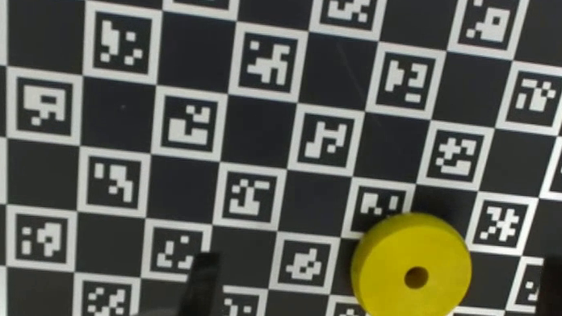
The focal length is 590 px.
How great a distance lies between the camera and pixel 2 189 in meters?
0.170

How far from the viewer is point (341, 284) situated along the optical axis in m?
0.188

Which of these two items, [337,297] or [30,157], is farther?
[337,297]

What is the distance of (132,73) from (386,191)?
0.270ft

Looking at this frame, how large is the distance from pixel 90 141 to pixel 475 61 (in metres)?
0.113

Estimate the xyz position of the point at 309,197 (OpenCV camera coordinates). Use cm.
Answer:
(0.9, 1.2, 17.9)

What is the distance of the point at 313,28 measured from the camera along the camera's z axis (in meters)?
0.166

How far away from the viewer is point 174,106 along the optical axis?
0.168m

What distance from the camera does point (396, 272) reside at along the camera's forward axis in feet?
0.581

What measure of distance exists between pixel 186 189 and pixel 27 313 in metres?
0.065

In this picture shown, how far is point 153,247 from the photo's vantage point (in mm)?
179

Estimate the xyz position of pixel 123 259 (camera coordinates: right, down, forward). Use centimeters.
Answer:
(-4.8, 3.1, 17.9)

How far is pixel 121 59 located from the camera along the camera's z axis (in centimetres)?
16.3

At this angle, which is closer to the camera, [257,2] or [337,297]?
[257,2]

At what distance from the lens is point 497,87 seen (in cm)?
17.5

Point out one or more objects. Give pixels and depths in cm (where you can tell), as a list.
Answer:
- yellow ring [395,270]
- checkered board [196,51]: 16.5 cm

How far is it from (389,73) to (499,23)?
33mm
